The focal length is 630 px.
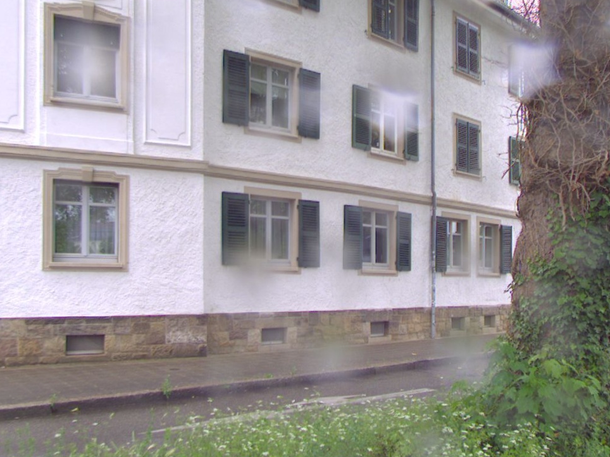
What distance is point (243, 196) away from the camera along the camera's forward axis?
13.7 meters

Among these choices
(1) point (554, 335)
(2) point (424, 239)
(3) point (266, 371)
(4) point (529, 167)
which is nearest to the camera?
(1) point (554, 335)

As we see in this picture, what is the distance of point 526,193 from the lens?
5.10 meters

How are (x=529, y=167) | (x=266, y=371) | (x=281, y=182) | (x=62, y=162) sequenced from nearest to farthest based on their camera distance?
(x=529, y=167) < (x=266, y=371) < (x=62, y=162) < (x=281, y=182)

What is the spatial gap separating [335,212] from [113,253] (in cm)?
538

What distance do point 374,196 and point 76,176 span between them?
737 cm

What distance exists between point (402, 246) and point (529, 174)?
1181 centimetres

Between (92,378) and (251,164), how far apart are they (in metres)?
5.89

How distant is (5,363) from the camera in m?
11.2

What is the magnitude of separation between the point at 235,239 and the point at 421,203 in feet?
20.2

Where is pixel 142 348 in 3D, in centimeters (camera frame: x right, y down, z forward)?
(-317, 225, 1217)

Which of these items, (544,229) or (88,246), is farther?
(88,246)

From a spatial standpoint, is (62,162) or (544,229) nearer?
(544,229)

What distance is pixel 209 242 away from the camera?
1329cm

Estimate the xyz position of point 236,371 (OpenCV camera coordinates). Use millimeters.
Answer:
(-1178, 2372, 10692)

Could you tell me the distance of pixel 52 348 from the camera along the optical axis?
11.5 meters

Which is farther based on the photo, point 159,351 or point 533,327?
point 159,351

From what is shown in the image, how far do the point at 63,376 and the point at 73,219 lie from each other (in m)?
3.50

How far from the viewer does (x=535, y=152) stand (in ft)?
16.1

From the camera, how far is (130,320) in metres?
12.2

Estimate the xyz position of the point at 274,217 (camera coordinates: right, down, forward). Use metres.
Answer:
(-0.70, -0.23, 14.94)

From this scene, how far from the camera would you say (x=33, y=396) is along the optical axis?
848cm

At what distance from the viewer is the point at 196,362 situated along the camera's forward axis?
11.8 m
